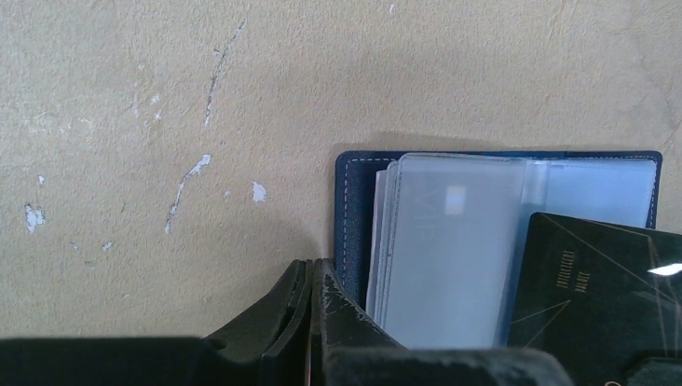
- Depth of the surface at <196, 21> from the viewer (centimeters)? Roughly is fine.
- 13 centimeters.
- Is the surface at <446, 46> in excess of 20 centimeters from the lens?
- No.
- Calculate the distance from the surface at <143, 186> to the surface at <603, 55>. I need it in centimeters. Roughly is fine.
- 19 centimeters.
- Can you tell how far the surface at <624, 4> is from the camera (centimeters)? Roughly is fine.
- 17 centimeters.
- please estimate depth for the surface at <143, 186>
I need it in centimeters. Roughly is fine.
- 13 centimeters.
- Which of the surface at <603, 55> or the surface at <91, 112> is the shorter distance from the camera?
- The surface at <91, 112>.
